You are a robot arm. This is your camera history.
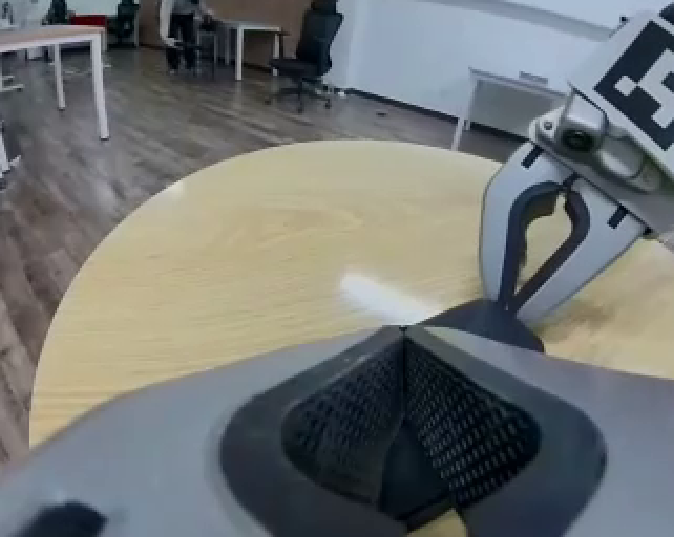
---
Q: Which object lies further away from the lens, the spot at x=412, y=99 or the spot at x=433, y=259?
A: the spot at x=412, y=99
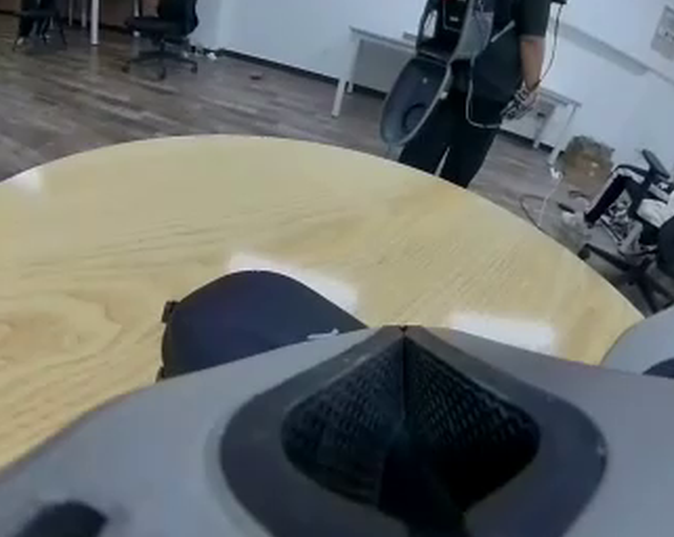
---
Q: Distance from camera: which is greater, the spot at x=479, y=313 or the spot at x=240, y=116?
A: the spot at x=240, y=116
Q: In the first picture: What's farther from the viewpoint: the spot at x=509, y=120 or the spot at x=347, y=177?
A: the spot at x=509, y=120
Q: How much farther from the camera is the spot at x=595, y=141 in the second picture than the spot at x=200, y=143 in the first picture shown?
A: 0.66 m
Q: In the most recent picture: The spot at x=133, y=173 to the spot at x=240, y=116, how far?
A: around 2.17 m
